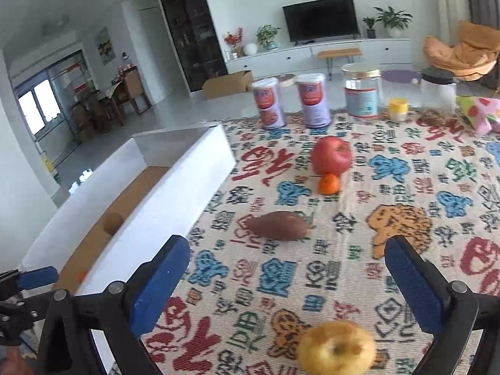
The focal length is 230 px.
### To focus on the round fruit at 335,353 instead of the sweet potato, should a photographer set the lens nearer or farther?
nearer

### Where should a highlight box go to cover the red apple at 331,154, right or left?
right

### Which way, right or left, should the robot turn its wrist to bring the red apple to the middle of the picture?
right

